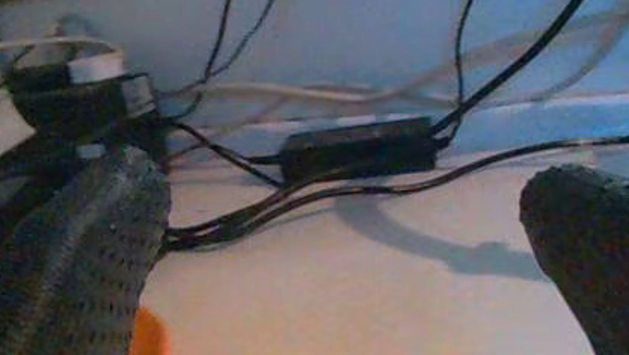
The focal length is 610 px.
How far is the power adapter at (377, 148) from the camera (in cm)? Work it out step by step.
Physical size ≈ 13.2 cm
Edge pixels: (276, 161), (437, 142)
Apparent size = √((437 - 276)² + (161 - 142)²) = 162 px
Depth = focal length · physical size / apparent size = 610 · 13.2 / 162 = 49.7 cm
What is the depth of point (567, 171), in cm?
9.4
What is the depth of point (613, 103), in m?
0.472
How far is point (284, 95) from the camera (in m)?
0.562
